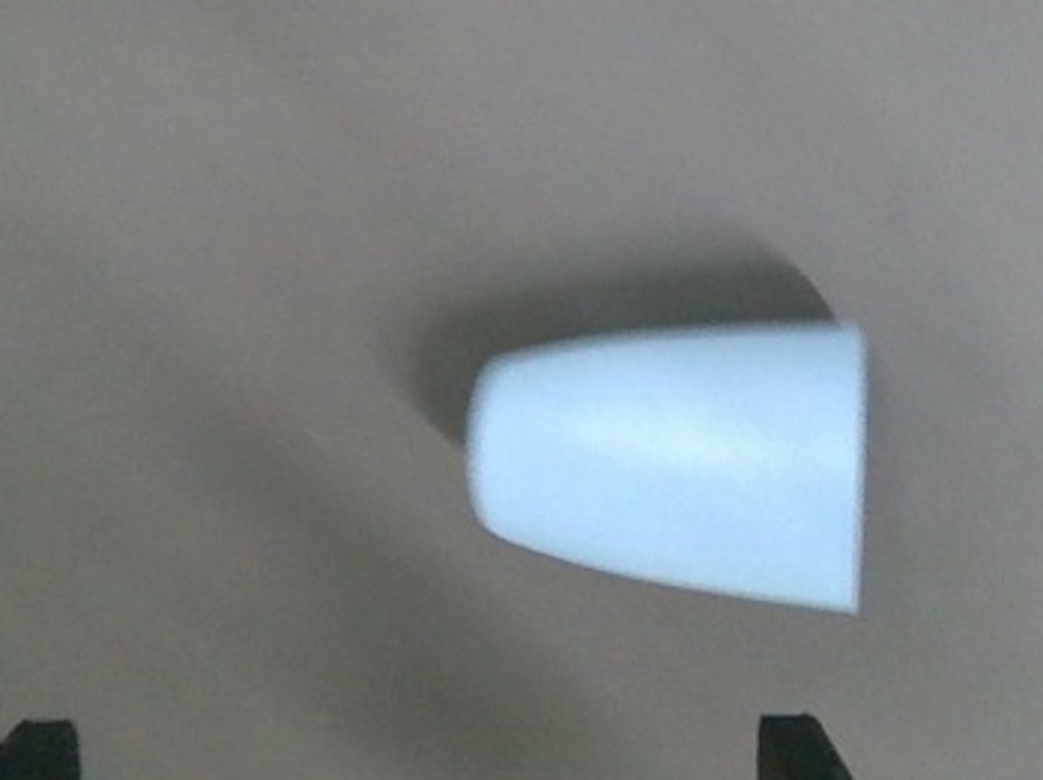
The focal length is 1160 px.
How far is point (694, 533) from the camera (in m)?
0.300
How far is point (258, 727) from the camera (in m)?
0.444
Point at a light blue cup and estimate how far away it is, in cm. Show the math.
Pixel: (676, 458)
Edges: (470, 458), (861, 468)
Span in the image = sqrt((861 - 470)^2 + (468 - 458)^2) = 391 px
Real span: about 10.2 cm
Depth = focal length * real span / span in the image = 1160 * 10.2 / 391 = 30.3 cm
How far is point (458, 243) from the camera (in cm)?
35.2
